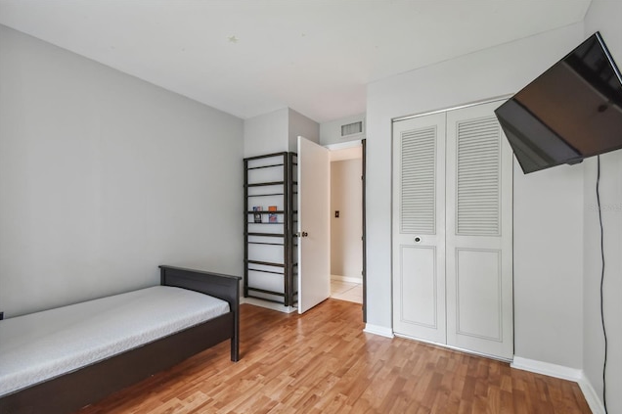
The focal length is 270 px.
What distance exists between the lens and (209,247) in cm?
328

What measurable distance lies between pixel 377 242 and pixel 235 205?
6.54 feet

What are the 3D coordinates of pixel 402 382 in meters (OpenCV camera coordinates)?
(0.66, 1.27, 1.92)

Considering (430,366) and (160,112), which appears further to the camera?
(160,112)

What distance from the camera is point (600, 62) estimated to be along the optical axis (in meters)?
1.05

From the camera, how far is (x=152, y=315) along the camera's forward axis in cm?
186

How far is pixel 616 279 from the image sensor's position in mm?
1387

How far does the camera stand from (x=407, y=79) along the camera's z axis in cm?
257

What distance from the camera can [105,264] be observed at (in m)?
2.36

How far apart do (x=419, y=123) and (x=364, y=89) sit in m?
0.78

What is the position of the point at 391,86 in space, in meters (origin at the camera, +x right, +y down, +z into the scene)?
(0.80, -1.20, 2.65)

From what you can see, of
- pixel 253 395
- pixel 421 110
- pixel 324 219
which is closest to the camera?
pixel 253 395

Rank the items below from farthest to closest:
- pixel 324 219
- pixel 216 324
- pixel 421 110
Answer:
pixel 324 219 → pixel 421 110 → pixel 216 324

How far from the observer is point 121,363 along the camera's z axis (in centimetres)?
157

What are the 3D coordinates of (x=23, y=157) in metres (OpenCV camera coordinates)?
(-2.10, -0.36, 1.94)

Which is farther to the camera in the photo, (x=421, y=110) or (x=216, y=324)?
(x=421, y=110)

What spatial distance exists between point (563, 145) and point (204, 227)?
10.7 ft

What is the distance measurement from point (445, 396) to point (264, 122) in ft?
11.2

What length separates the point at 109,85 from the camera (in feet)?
7.93

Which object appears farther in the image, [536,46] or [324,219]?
[324,219]

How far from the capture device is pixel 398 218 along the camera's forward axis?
2629 mm

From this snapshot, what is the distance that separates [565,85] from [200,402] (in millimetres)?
2646

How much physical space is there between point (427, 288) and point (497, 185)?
108 cm
